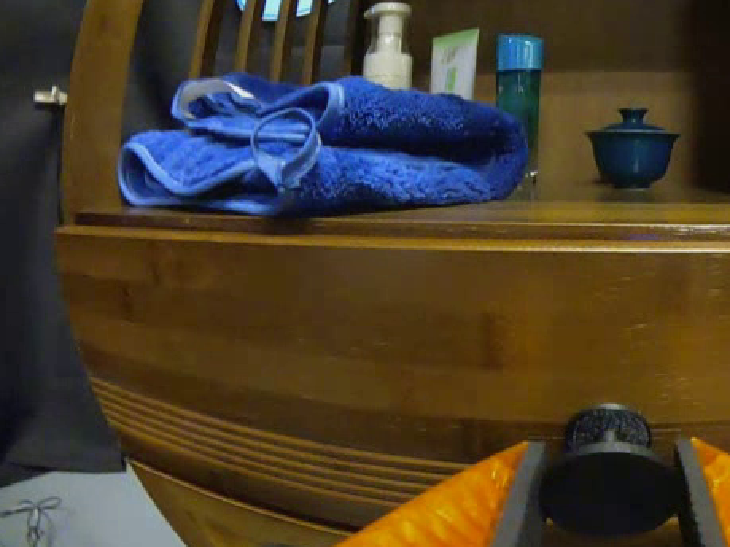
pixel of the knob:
(606, 471)
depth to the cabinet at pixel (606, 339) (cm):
14.2
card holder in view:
False
